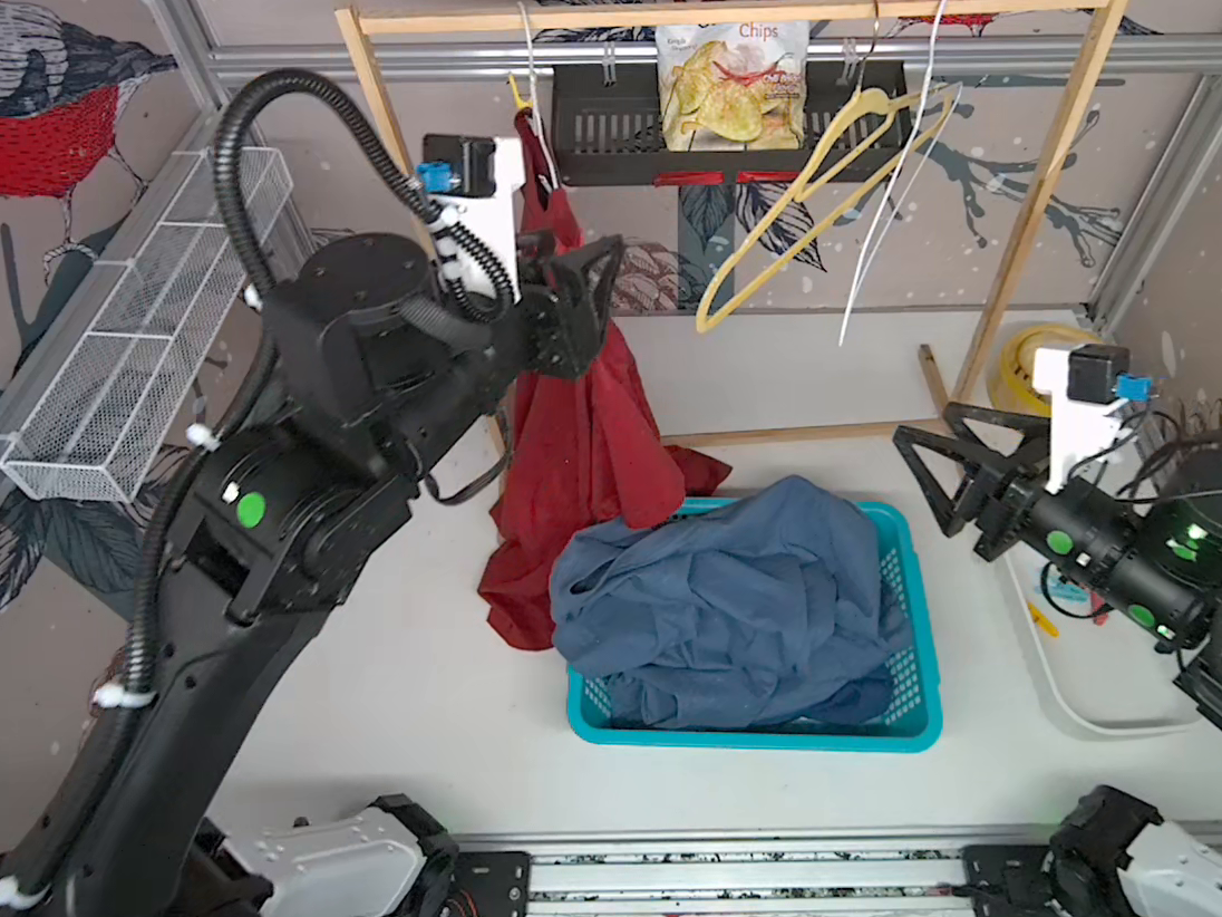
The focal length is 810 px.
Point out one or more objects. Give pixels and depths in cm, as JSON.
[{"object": "teal plastic basket", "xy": [911, 721], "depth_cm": 79.3}, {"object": "yellow chips bag", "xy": [723, 85], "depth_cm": 87.0}]
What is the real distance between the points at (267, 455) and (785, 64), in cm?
69.4
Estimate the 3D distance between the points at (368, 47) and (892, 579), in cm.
71.3
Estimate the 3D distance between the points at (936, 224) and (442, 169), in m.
0.93
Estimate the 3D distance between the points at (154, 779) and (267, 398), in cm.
17.5
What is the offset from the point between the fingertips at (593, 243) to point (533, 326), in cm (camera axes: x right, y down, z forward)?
-2.7, 6.1, -7.8
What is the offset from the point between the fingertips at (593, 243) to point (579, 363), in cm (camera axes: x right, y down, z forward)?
-0.1, 8.2, -7.5
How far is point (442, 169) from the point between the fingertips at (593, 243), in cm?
14.5
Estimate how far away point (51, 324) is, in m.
0.72
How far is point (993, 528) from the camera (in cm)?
51.8
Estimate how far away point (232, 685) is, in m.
0.37
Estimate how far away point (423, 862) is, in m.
0.64
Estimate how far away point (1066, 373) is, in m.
0.50
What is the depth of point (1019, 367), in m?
1.13
